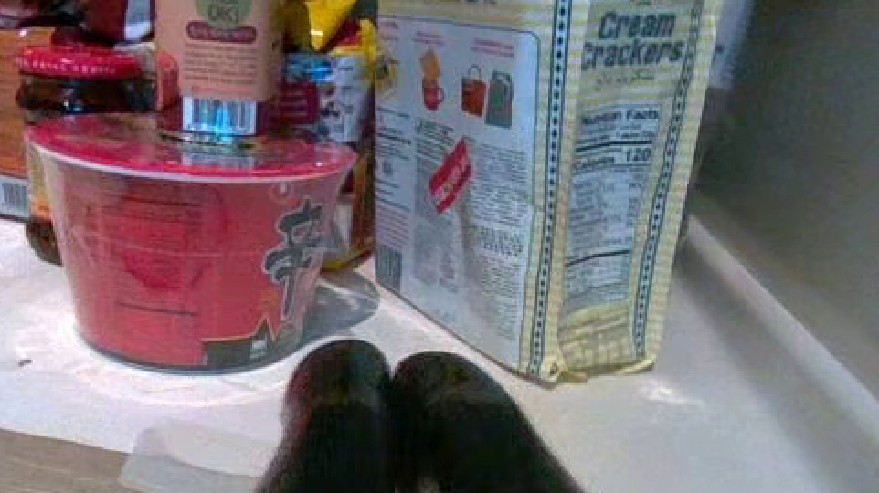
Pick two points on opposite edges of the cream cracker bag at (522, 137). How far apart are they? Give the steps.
Physical size ~ 14.7 cm
Edges: (376, 136), (699, 139)
Size in the image = sqrt((699 - 376)**2 + (139 - 136)**2) = 323 px
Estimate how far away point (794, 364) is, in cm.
30.2
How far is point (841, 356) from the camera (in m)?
0.28
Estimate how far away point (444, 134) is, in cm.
32.4
